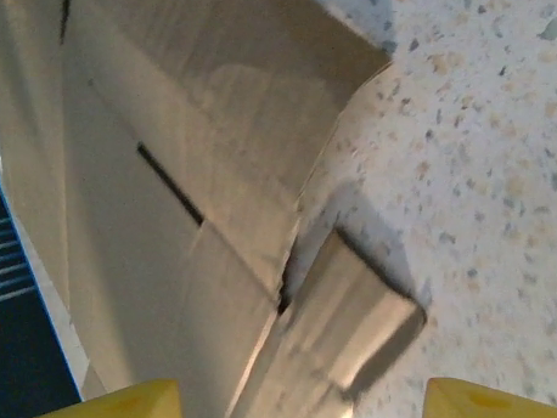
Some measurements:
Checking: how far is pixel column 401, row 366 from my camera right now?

Roughly 146 mm.

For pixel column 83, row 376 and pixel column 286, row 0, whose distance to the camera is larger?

Pixel column 83, row 376 is further.

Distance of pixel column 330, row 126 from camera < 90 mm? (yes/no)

No

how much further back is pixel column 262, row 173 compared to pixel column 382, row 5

It's 31 mm farther away.

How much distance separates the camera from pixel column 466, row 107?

It's about 110 mm away.

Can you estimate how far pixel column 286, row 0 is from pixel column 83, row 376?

Roughly 525 mm.

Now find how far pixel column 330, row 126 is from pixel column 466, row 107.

About 35 mm, straight-line.

